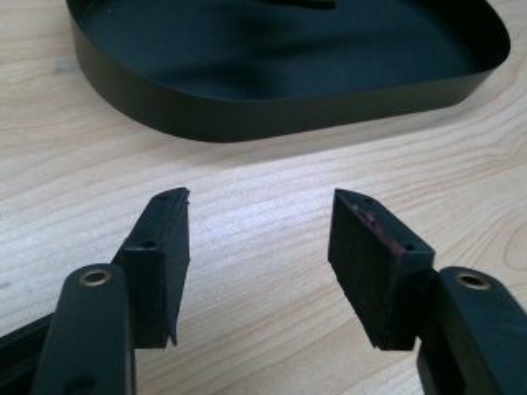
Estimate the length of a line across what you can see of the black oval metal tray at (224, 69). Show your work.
True span ≈ 24.0 cm
Edges: (83, 70), (493, 70)
Span in the image = 493 − 83 = 410 px
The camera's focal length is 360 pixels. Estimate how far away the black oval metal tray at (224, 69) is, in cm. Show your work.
Distance from the camera = focal length × true span / span in the image = 360 × 24.0 / 410 = 21.1 cm
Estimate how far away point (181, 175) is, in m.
0.169
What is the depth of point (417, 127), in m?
0.224
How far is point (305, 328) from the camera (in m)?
0.143
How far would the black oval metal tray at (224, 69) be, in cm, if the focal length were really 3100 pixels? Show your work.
Distance from the camera = focal length × true span / span in the image = 3100 × 24.0 / 410 = 181.5 cm
